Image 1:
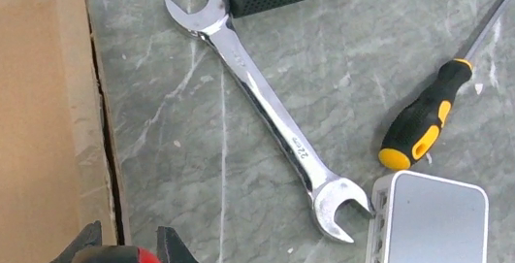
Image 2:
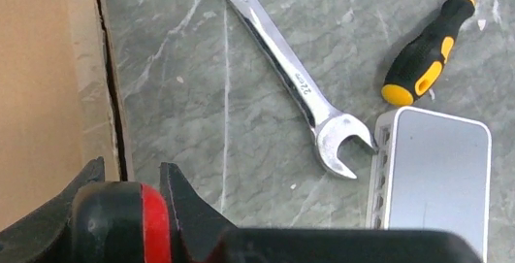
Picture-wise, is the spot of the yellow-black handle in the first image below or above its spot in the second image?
Below
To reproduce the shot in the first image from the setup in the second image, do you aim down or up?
Up
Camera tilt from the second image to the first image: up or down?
Up
